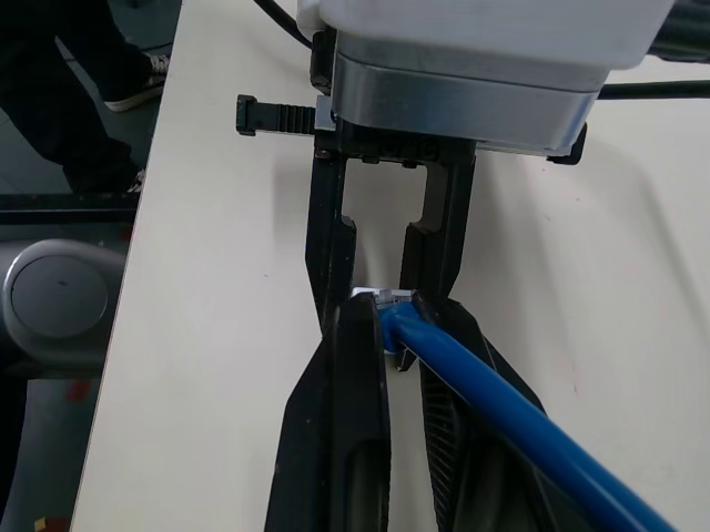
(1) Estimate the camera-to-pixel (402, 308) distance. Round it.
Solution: about 9 cm
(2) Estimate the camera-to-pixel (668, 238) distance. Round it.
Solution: about 18 cm
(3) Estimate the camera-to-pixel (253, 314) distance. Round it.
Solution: about 17 cm
